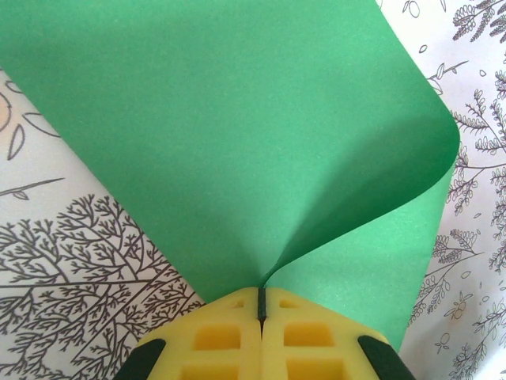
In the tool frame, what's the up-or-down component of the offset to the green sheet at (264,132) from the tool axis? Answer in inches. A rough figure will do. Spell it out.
up: two inches

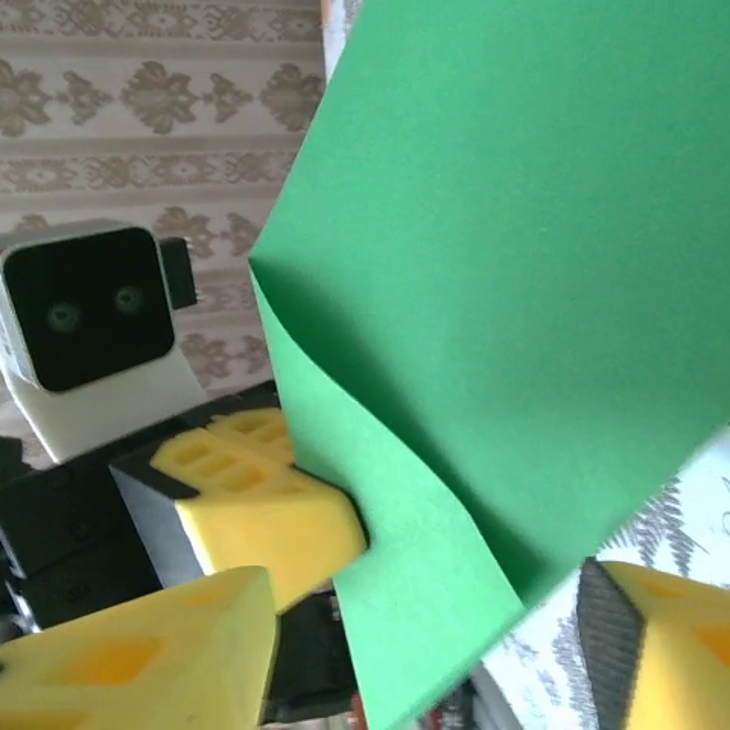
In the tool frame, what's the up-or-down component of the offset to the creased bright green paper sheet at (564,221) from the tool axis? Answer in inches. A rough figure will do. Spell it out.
up: two inches

